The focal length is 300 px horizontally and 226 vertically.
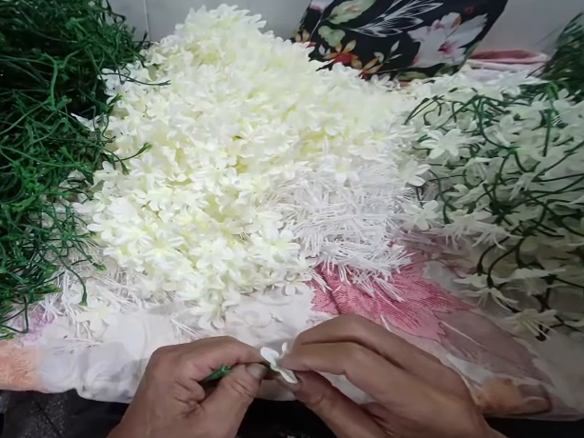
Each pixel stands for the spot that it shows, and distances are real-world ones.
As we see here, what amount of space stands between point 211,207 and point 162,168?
0.061 metres

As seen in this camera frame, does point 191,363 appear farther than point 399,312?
No

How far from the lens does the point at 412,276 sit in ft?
1.030

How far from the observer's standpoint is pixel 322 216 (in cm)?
26.7

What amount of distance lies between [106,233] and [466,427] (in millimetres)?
230

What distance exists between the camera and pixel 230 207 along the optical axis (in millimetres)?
253

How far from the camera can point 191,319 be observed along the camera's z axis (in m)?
0.222

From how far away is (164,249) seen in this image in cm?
21.1

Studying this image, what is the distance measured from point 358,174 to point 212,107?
0.140m

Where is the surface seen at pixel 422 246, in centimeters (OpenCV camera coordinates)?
(10.9, 3.5, 34.2)

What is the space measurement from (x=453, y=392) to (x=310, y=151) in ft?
0.739

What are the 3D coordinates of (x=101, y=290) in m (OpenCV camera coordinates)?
(-0.148, 0.078, 0.208)

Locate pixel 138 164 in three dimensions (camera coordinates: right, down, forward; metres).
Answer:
(-0.119, -0.061, 0.224)

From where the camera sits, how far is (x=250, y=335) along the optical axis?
23.4 cm

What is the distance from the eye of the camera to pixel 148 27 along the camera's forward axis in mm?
435

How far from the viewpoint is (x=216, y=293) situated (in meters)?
0.236

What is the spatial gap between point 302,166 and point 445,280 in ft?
0.587

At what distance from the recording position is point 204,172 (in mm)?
248

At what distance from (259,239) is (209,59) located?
26.9cm
